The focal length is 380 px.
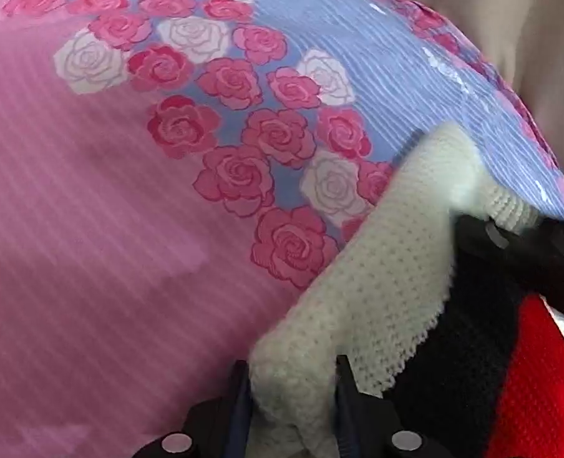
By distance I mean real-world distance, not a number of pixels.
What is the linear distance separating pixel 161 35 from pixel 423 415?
0.190 meters

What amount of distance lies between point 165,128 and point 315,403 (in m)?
0.108

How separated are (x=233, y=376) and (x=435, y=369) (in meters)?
0.074

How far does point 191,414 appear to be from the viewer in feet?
0.264

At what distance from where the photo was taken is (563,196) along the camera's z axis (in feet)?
0.968

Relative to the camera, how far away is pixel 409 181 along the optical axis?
16.1cm

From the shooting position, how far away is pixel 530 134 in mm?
310

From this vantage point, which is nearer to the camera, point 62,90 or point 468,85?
point 62,90

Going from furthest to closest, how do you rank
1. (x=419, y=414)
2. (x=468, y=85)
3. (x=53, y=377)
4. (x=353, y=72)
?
1. (x=468, y=85)
2. (x=353, y=72)
3. (x=419, y=414)
4. (x=53, y=377)

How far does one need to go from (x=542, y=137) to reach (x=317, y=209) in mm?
322

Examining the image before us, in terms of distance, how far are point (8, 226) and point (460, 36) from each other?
1.285ft

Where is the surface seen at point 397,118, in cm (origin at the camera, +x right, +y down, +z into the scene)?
(6.1, -6.1, 19.5)

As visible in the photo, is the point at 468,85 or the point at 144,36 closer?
the point at 144,36

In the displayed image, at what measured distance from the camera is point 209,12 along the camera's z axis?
17.3 cm

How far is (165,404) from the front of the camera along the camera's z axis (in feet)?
0.324

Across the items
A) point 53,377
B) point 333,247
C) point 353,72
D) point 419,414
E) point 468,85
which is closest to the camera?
point 53,377

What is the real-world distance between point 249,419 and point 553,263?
0.360ft

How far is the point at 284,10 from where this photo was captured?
0.197m

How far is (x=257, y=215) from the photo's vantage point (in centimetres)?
13.7

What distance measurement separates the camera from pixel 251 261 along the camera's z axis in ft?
0.423

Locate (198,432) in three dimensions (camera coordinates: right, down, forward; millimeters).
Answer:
(-19, 44, 74)

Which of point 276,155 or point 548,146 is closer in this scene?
point 276,155

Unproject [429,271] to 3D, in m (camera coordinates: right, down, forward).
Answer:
(0.056, 0.015, 0.138)
